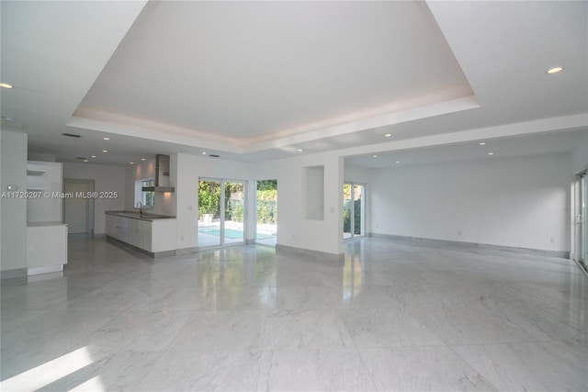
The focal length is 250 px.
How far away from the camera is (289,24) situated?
2191 mm

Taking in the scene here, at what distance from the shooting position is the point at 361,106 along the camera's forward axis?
408 centimetres

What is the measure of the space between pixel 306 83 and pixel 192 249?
17.7ft

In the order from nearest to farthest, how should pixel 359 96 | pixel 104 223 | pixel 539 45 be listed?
pixel 539 45 < pixel 359 96 < pixel 104 223

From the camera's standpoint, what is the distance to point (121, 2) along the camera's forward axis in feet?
5.10

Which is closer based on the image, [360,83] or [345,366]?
[345,366]

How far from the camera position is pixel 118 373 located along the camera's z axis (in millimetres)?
2088

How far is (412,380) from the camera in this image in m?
2.03

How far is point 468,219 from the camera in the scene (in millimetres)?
7844

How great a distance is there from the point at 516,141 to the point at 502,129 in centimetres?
178

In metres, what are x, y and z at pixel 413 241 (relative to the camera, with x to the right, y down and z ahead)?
(4.16, 1.59, 8.80)

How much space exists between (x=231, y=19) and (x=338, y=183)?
4389mm

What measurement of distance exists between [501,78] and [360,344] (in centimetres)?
297

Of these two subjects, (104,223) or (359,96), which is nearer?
(359,96)

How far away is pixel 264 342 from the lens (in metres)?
2.53

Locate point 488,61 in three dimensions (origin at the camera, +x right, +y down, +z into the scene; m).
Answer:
(1.69, -1.17, 2.21)

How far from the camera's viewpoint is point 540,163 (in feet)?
22.1

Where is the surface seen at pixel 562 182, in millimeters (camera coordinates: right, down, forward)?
(6856, -352, 6473)

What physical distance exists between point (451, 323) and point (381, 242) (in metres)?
5.80

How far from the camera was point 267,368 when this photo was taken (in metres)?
2.16

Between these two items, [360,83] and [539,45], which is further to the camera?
[360,83]

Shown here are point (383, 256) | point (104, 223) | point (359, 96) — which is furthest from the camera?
point (104, 223)

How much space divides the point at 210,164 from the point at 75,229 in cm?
712
